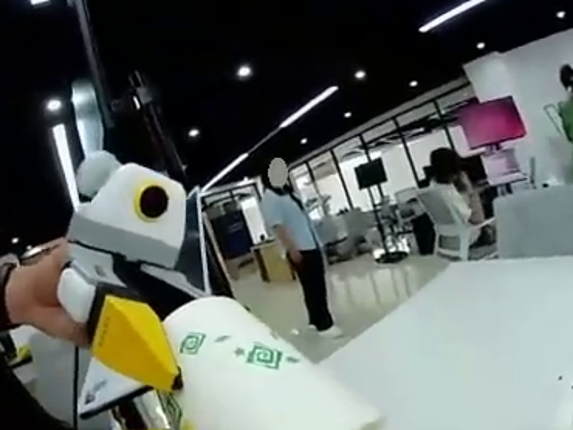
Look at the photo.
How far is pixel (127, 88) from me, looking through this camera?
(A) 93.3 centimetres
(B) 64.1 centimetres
B
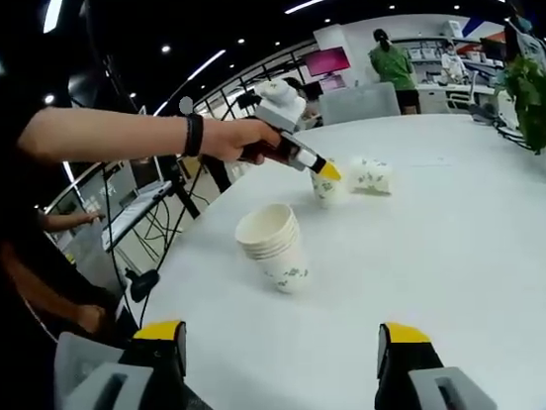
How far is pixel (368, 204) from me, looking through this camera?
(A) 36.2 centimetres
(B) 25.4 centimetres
A
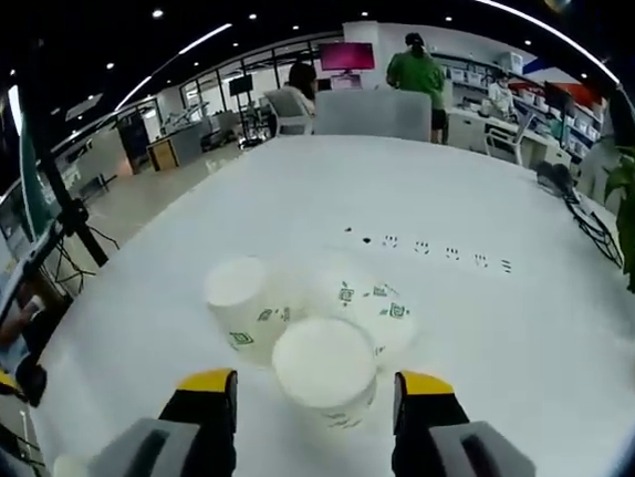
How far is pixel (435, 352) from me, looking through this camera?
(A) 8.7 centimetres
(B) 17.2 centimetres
B
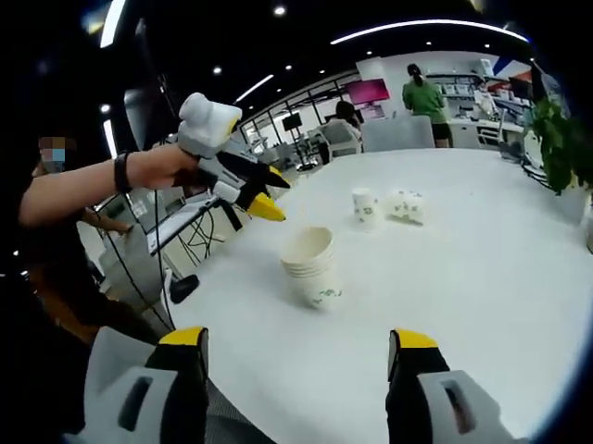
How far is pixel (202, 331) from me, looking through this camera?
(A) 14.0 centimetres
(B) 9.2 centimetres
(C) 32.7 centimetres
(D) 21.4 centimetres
B
